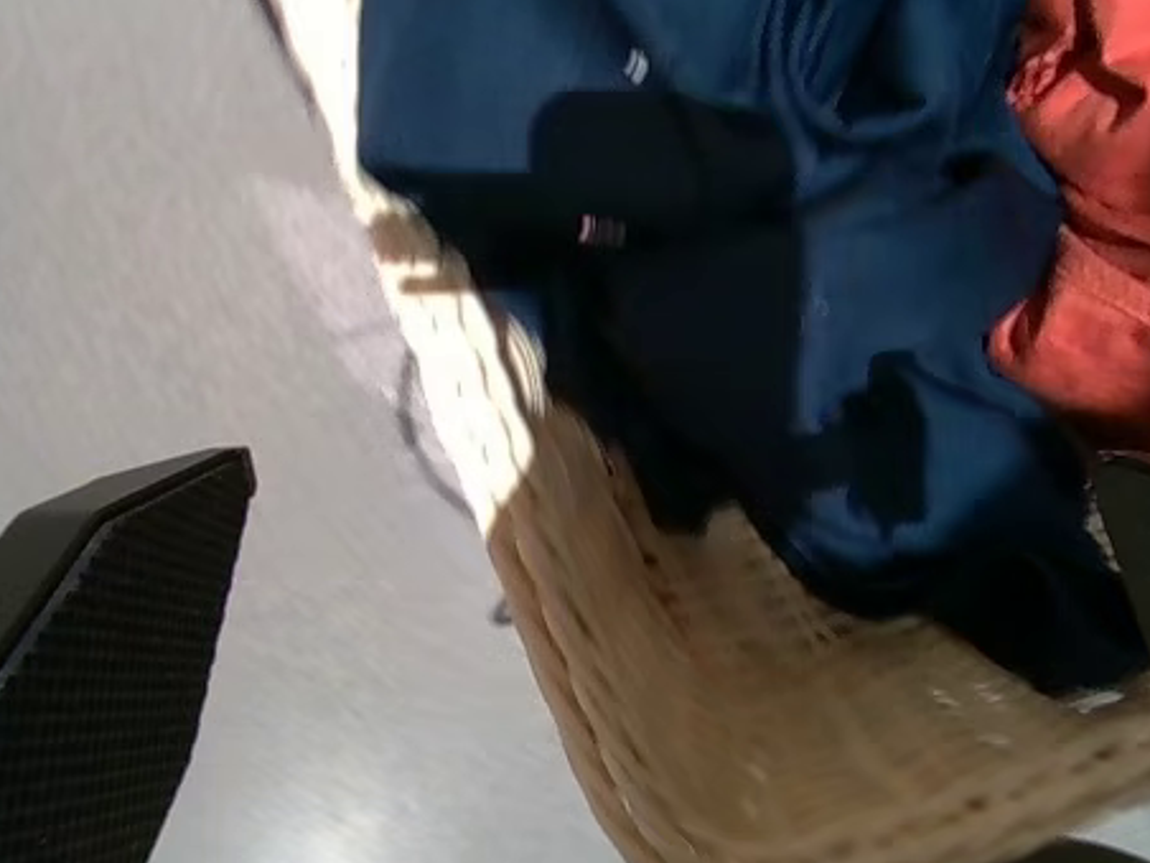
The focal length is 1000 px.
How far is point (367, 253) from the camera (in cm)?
62.5
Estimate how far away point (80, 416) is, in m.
0.652
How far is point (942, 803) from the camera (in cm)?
19.9
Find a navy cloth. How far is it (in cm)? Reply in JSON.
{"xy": [716, 141], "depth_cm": 18.2}
